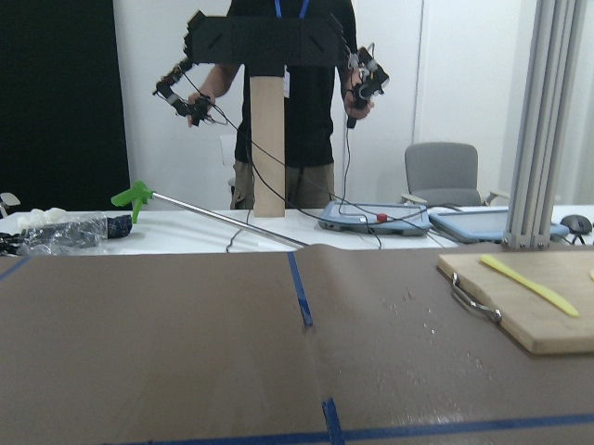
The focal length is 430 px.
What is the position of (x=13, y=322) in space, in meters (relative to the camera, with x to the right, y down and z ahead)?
(-0.312, 0.107, 0.472)

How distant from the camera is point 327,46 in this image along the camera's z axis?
3.881ft

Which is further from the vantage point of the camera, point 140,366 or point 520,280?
point 520,280

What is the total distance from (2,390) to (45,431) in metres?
0.076

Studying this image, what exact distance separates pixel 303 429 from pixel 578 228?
1.151m

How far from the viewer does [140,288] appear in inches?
22.00

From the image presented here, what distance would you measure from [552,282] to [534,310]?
9.9 cm

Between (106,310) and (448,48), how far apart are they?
2.600 m

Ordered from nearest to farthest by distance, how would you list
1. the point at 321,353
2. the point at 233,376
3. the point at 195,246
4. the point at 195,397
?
1. the point at 195,397
2. the point at 233,376
3. the point at 321,353
4. the point at 195,246

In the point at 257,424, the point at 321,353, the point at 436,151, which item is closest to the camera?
the point at 257,424

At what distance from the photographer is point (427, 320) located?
0.485 metres

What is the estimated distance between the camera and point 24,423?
327mm

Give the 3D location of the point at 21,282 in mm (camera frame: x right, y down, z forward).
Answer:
(-365, 76, 570)

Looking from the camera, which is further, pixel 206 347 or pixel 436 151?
pixel 436 151

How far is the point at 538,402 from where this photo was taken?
352 mm

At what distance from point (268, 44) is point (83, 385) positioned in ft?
3.352

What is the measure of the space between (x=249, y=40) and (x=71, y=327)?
935 millimetres

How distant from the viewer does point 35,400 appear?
13.79 inches

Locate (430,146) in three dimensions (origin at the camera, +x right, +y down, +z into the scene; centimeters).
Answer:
(71.2, -42.5, 231.8)

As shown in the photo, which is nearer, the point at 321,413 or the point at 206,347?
the point at 321,413

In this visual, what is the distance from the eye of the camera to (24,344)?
430mm

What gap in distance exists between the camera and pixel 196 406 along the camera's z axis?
34.7 cm

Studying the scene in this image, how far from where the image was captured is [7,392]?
1.181 feet
